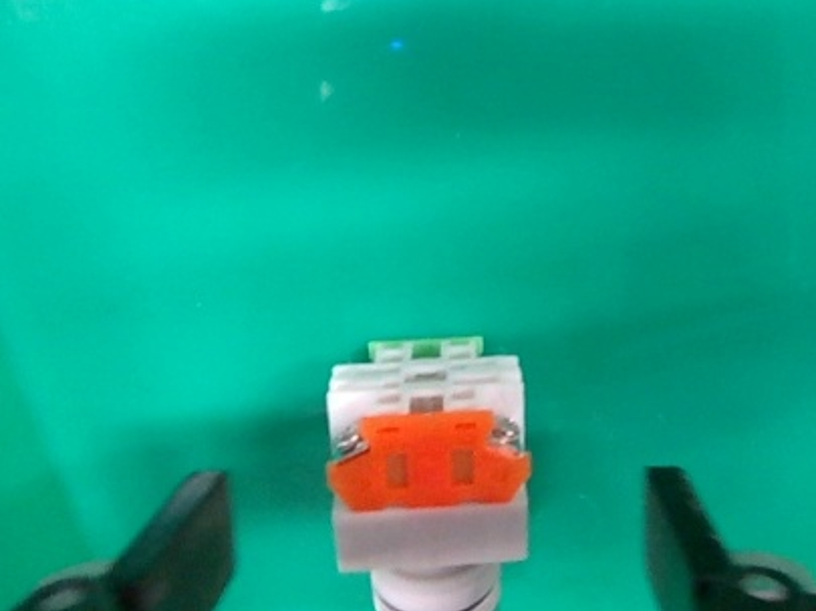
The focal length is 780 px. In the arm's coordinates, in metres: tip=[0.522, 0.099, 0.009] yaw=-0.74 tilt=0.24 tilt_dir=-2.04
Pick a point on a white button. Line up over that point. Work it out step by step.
White button: at (428, 489)
Where the gripper would land: (440, 527)
Error right in the picture ≈ -0.002 m
Error up in the picture ≈ 0.023 m
Picture right, in the arm's axes = (cos(yaw), sin(yaw)) = (cos(-0.74), sin(-0.74)) = (0.738, -0.674)
Picture up, in the arm's axes = (-sin(yaw), cos(yaw)) = (0.674, 0.738)
Move = error right × picture right + error up × picture up = -0.002 × (0.738, -0.674) + 0.023 × (0.674, 0.738) = (0.014, 0.018) m
New position = tip + move = (0.522, 0.099) + (0.014, 0.018) = (0.536, 0.117) m
Length of the move = √(0.014² + 0.018²) = 0.023 m
Lined up before moving (within 0.02 m)? 0.023 ≥ 0.02, so no
